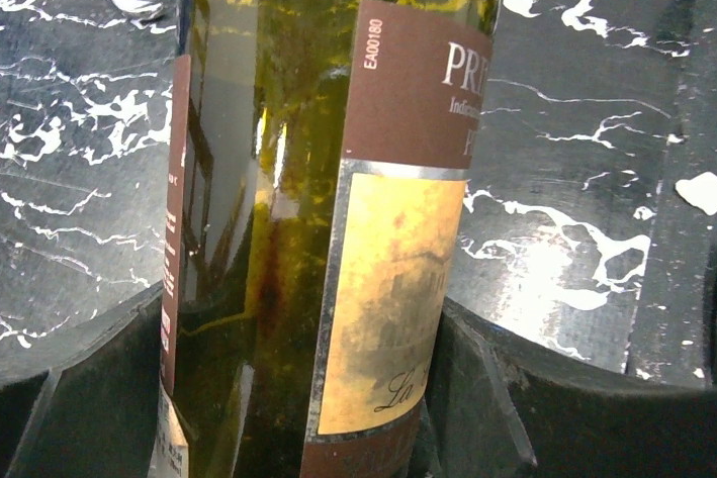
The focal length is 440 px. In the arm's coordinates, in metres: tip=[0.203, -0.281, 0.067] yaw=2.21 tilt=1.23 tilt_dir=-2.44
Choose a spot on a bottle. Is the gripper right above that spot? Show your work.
Bottle: pixel (330, 81)
Where the gripper would land: (295, 291)
Offset right in the image ≈ 0.023 m
Offset up in the image ≈ 0.017 m
Image right, in the arm's axes = (cos(yaw), sin(yaw)) = (cos(2.21), sin(2.21)) = (-0.597, 0.803)
Image up, in the arm's axes = (-sin(yaw), cos(yaw)) = (-0.803, -0.597)
Move = offset right · image right + offset up · image up = 0.023 · (-0.597, 0.803) + 0.017 · (-0.803, -0.597) = (-0.027, 0.008) m
Target = tip + move = (0.203, -0.281) + (-0.027, 0.008) = (0.176, -0.273) m
Length of the move = √((-0.027)² + 0.008²) = 0.028 m
Lined up (within 0.02 m)? 0.028 ≥ 0.02, so no
